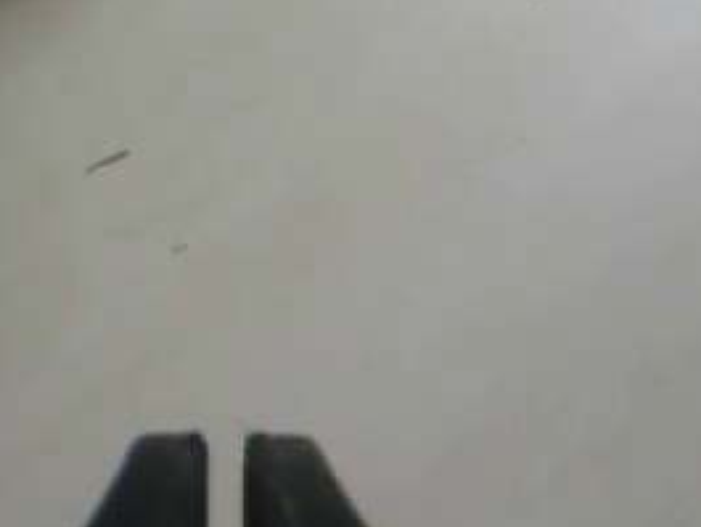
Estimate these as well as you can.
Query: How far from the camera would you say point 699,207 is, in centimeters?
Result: 40.5 centimeters.
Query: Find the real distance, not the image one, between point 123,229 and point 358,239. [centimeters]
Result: 6.7 centimeters.
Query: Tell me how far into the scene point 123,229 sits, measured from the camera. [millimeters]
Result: 357 millimeters.
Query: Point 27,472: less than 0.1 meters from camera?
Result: No.
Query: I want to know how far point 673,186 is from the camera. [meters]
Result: 0.405 meters.
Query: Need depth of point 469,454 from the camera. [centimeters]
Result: 36.1 centimeters.
